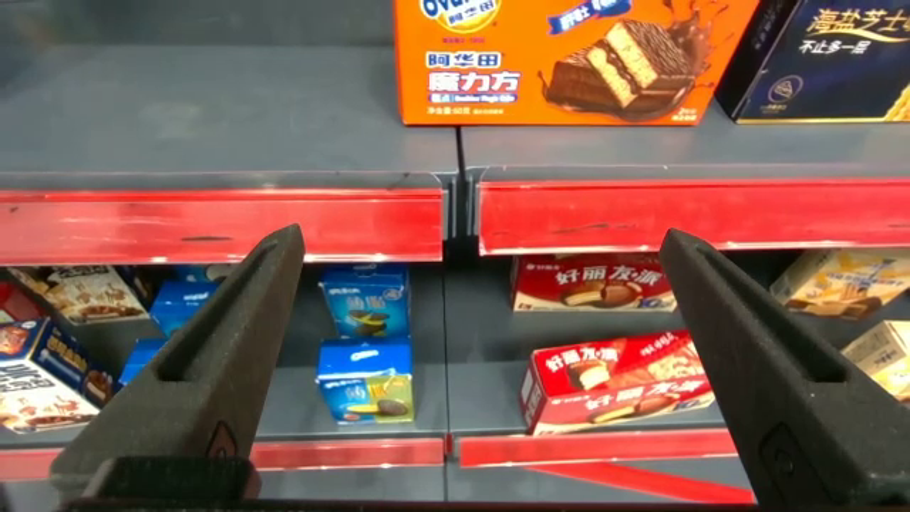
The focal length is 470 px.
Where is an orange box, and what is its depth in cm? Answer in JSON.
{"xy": [509, 61], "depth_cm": 24.1}
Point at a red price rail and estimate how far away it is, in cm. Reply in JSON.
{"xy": [181, 148], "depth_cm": 25.4}
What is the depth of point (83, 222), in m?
0.24
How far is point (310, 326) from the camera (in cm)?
63.9
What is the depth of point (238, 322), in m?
0.09
